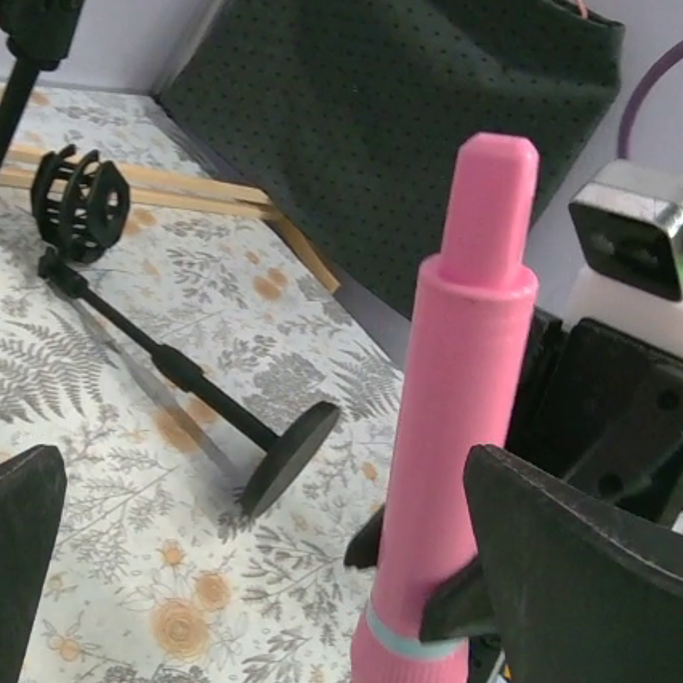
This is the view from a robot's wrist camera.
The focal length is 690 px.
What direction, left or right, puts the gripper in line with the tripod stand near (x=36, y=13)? For the tripod stand near (x=36, y=13), it's left.
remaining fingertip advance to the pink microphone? Roughly 2.1 inches.
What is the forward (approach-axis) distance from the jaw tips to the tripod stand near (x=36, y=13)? Approx. 6.6 inches.
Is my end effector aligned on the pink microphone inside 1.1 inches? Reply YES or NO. NO
